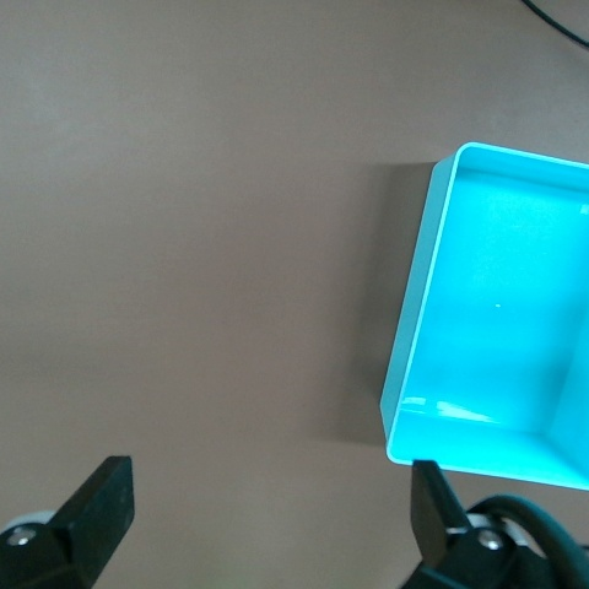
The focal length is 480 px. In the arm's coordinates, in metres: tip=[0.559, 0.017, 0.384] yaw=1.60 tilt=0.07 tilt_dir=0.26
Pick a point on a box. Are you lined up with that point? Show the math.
Box: pixel (415, 307)
Going straight down, the gripper lands at: (288, 285)
Gap right in the picture ≈ 0.128 m
Gap up in the picture ≈ -0.012 m
Picture right, in the arm's axes = (cos(yaw), sin(yaw)) = (cos(1.60), sin(1.60)) = (-0.029, 1.000)
Picture up, in the arm's axes = (-sin(yaw), cos(yaw)) = (-1.000, -0.029)
Move = gap right × picture right + gap up × picture up = 0.128 × (-0.029, 1.000) + (-0.012) × (-1.000, -0.029) = (0.008, 0.128) m
Goal = tip + move = (0.559, 0.017) + (0.008, 0.128) = (0.567, 0.145) m
Length of the move = √(0.008² + 0.128²) = 0.128 m
Lined up (within 0.02 m)? 0.128 ≥ 0.02, so no
